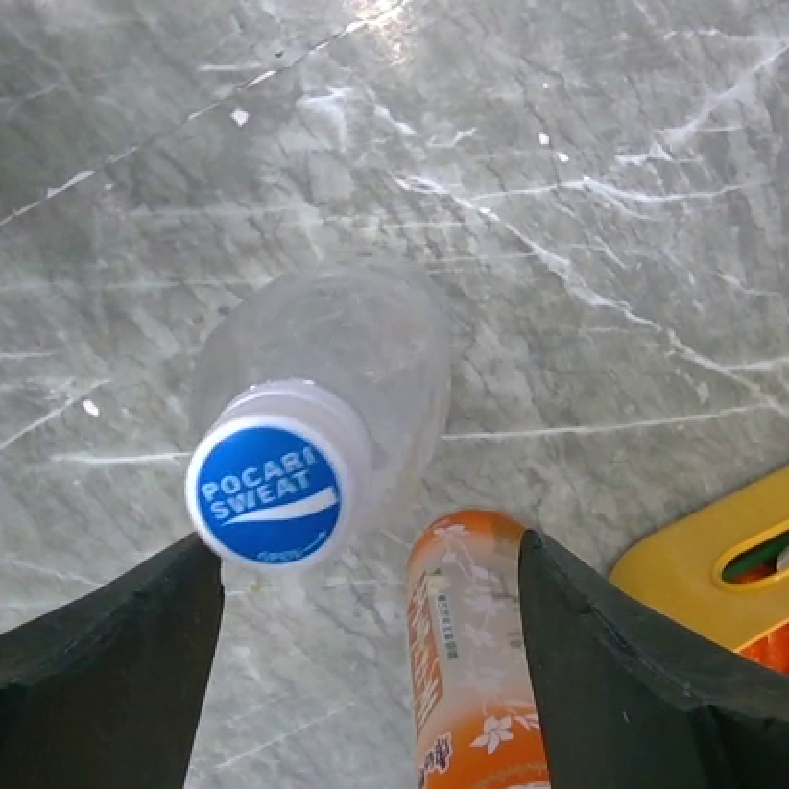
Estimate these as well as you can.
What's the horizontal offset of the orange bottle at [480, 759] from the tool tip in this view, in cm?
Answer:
About 2.9 cm right.
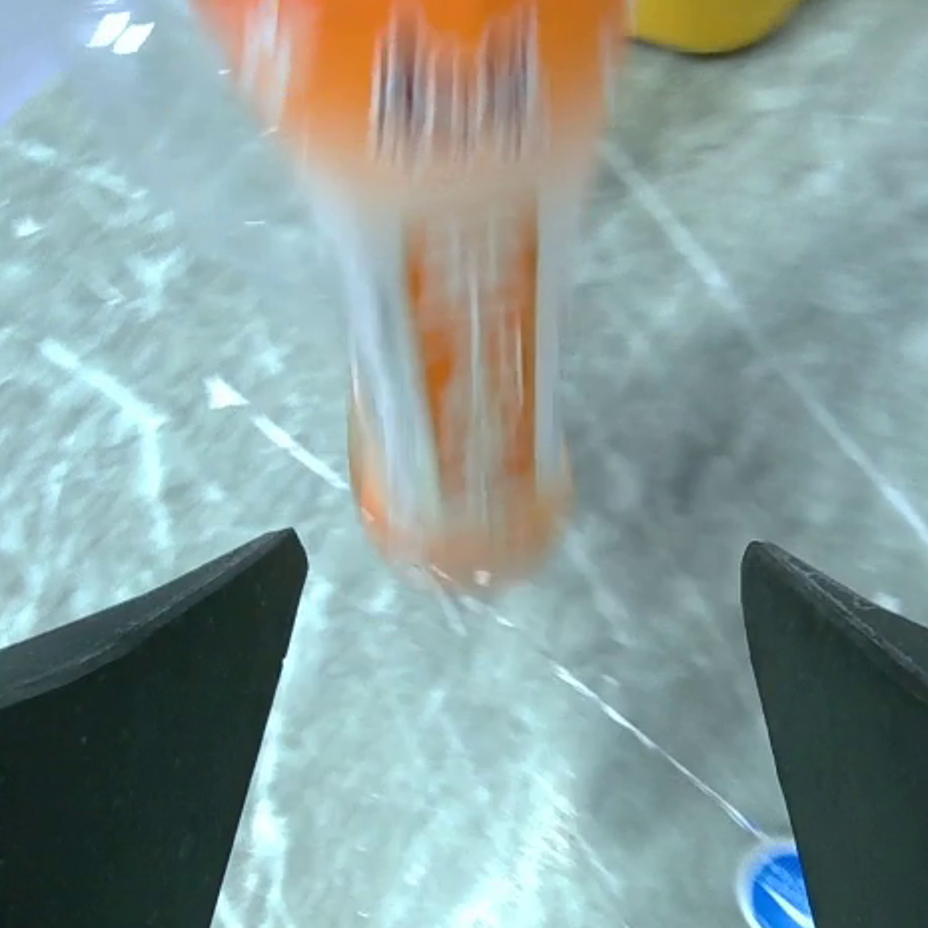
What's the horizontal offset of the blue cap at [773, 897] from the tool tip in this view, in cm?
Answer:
About 7.1 cm right.
